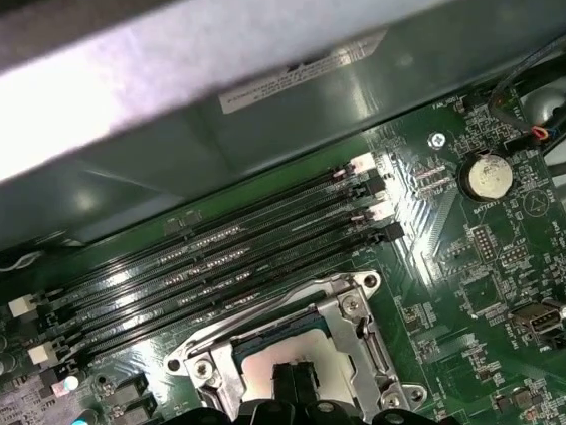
How far is the shiny cpu at <280, 359> from the spot at pixel <297, 334> in centimetres? Use a full sentence. Between the shiny cpu at <280, 359> and the spot at pixel <297, 334>, the distance is 1.3 centimeters.
The shiny cpu at <280, 359>: more than 30 centimeters from the lens or not? No.
Find the real distance, not the image one, between the spot at pixel <563, 40> and the spot at pixel <392, 390>. Answer in centimetres. Use a full sentence. Between the spot at pixel <563, 40> and the spot at pixel <392, 390>, the distance is 15.2 centimeters.
the camera and the spot at pixel <563, 40> less than 30 centimeters apart? Yes.
